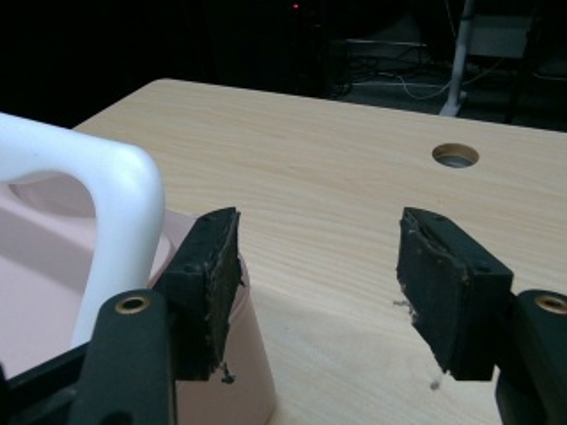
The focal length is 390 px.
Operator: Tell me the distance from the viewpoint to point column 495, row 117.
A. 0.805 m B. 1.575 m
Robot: B.
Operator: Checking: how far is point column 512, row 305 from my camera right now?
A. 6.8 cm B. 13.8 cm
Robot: A.
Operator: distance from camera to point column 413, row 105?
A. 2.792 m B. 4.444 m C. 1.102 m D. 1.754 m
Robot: D.
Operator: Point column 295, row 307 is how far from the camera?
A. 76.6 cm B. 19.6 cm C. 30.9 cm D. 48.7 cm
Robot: C.
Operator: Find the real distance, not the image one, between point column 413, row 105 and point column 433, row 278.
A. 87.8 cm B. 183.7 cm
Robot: B.
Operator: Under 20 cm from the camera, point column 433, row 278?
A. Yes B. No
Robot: A.
